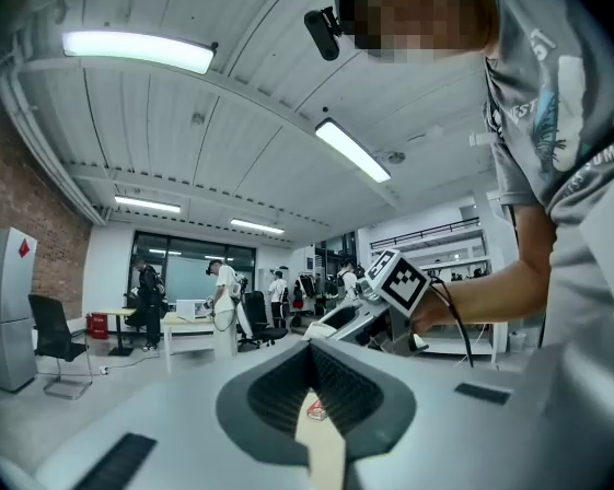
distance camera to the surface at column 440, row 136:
1.61 m
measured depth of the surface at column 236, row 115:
1.33 m
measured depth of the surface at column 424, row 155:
2.00 m
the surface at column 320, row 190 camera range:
2.83 m
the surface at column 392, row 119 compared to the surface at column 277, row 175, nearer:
the surface at column 392, row 119
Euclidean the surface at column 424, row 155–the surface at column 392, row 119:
0.92 m
